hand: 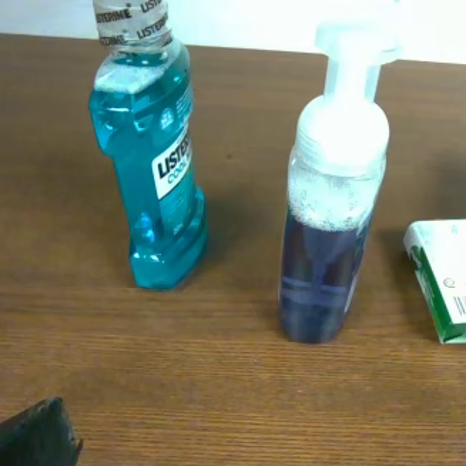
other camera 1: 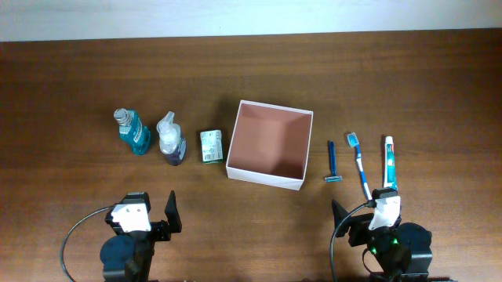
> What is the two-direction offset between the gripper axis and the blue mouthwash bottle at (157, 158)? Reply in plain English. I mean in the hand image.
Pointing the fingers straight at the blue mouthwash bottle at (157, 158) calls for a shift of 2.8 in to the left and 0.6 in up.
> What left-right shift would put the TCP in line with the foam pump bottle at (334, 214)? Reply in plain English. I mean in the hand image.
The TCP must translate sideways to align with the foam pump bottle at (334, 214), by 0.6 in to the right.
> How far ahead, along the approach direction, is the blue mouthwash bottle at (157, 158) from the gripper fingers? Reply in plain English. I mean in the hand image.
Depth-wise, along the approach, the blue mouthwash bottle at (157, 158) lies in front of the fingers by 6.2 in.
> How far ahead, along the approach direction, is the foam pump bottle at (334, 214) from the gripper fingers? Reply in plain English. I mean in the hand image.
Projected onto the approach axis, the distance from the fingertips to the foam pump bottle at (334, 214) comes to 4.7 in.
